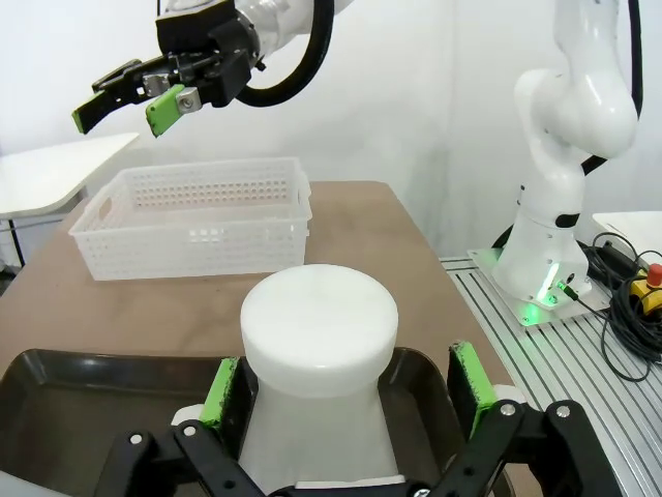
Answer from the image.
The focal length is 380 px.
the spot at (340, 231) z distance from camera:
20.2 inches
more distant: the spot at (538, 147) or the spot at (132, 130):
the spot at (132, 130)
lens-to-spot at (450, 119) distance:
47.1 inches
